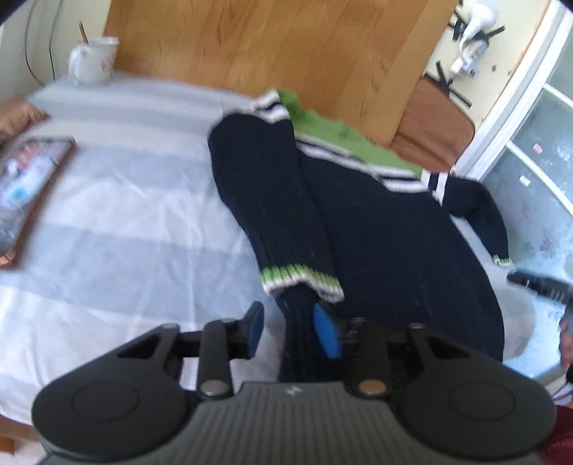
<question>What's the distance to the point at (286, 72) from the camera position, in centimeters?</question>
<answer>~52.3 centimeters</answer>
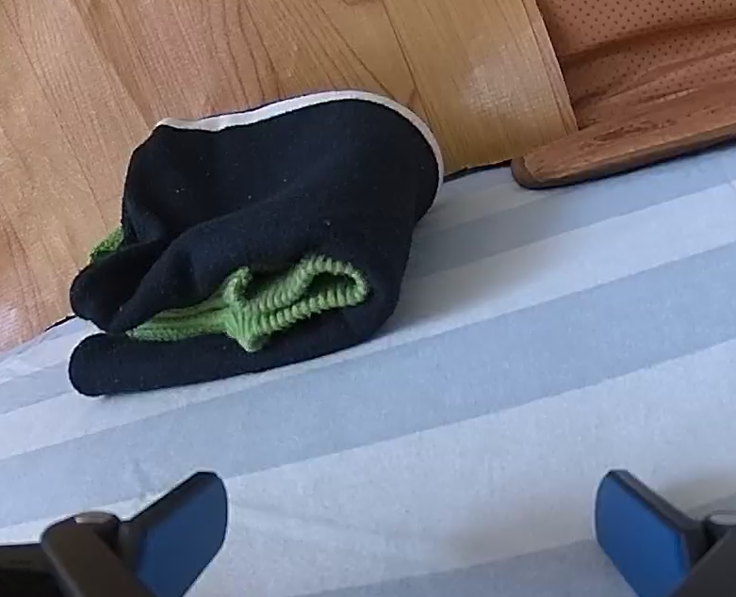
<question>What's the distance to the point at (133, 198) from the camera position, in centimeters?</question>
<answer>~24.4 centimeters</answer>
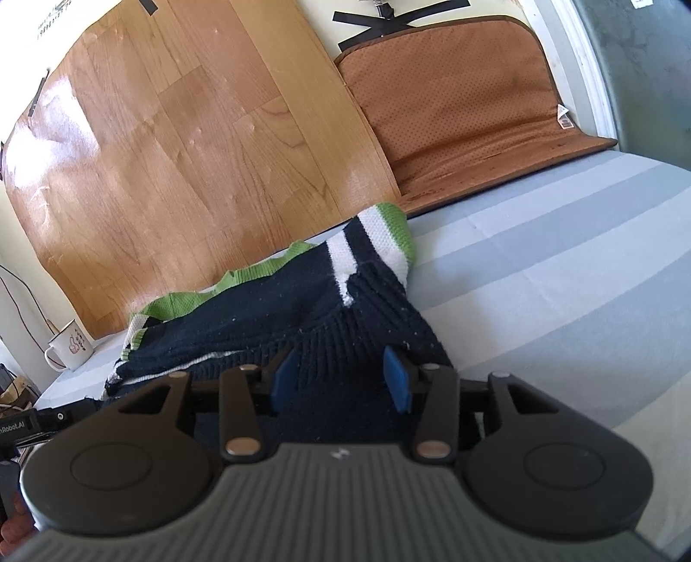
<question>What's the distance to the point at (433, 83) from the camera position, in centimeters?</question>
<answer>~35.0 centimeters</answer>
